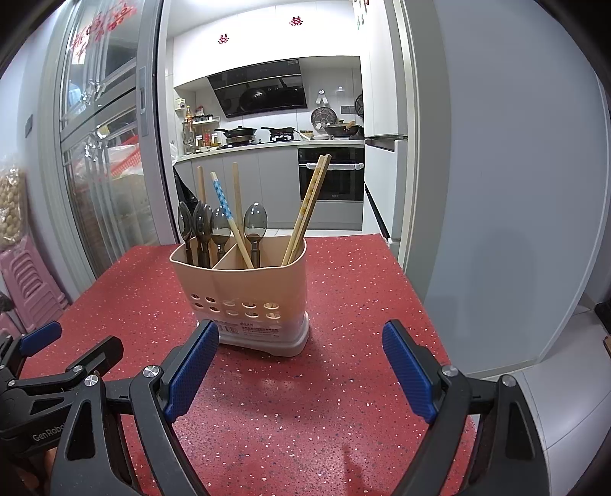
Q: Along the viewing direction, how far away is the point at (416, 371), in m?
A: From where the picture was taken, the point at (416, 371) is about 0.074 m away.
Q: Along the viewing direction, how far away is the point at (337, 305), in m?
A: From where the picture was taken, the point at (337, 305) is about 0.367 m away.
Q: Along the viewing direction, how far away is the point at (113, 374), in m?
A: From where the picture was taken, the point at (113, 374) is about 0.232 m away.
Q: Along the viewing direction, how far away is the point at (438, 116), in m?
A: From where the picture was taken, the point at (438, 116) is about 0.315 m away.
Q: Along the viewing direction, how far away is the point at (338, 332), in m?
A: From where the picture was taken, the point at (338, 332) is about 0.313 m away.
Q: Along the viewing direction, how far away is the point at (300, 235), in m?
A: From where the picture was taken, the point at (300, 235) is about 0.266 m away.
